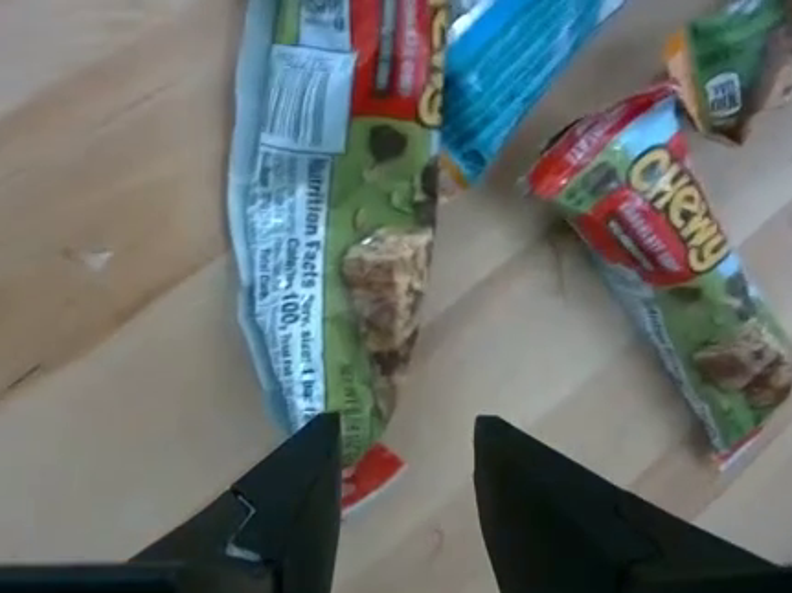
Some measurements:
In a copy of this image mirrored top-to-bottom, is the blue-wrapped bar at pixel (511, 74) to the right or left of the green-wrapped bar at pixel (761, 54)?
left
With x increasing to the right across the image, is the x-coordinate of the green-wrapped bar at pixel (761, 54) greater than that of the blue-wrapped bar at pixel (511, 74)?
yes
